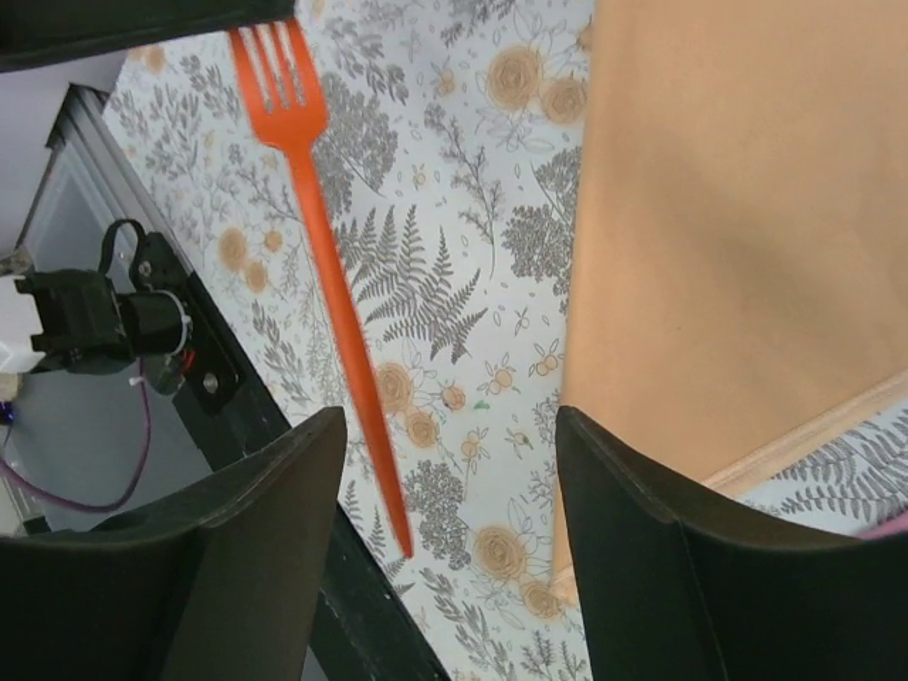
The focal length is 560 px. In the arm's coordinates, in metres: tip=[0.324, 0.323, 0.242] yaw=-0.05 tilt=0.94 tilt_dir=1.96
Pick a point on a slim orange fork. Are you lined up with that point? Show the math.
Slim orange fork: pixel (288, 126)
Going straight down, the gripper lands at: (635, 361)
Error right in the image ≈ -0.048 m
Error up in the image ≈ 0.083 m
Image right, in the arm's axes = (cos(yaw), sin(yaw)) = (cos(-0.05), sin(-0.05)) = (0.999, -0.050)
Image up, in the arm's axes = (-sin(yaw), cos(yaw)) = (0.050, 0.999)
Move = error right × image right + error up × image up = -0.048 × (0.999, -0.050) + 0.083 × (0.050, 0.999) = (-0.044, 0.085) m
Goal = tip + move = (0.324, 0.323) + (-0.044, 0.085) = (0.280, 0.408) m
Length of the move = √((-0.044)² + 0.085²) = 0.096 m
Lined up (within 0.02 m)? 0.096 ≥ 0.02, so no
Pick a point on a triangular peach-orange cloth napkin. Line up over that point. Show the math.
Triangular peach-orange cloth napkin: pixel (739, 311)
Going straight down, the gripper lands at: (635, 361)
Error right in the image ≈ 0.057 m
Error up in the image ≈ 0.031 m
Image right, in the arm's axes = (cos(yaw), sin(yaw)) = (cos(-0.05), sin(-0.05)) = (0.999, -0.050)
Image up, in the arm's axes = (-sin(yaw), cos(yaw)) = (0.050, 0.999)
Move = error right × image right + error up × image up = 0.057 × (0.999, -0.050) + 0.031 × (0.050, 0.999) = (0.058, 0.028) m
Goal = tip + move = (0.324, 0.323) + (0.058, 0.028) = (0.382, 0.351) m
Length of the move = √(0.058² + 0.028²) = 0.064 m
Lined up before the move (within 0.02 m)? 0.064 ≥ 0.02, so no
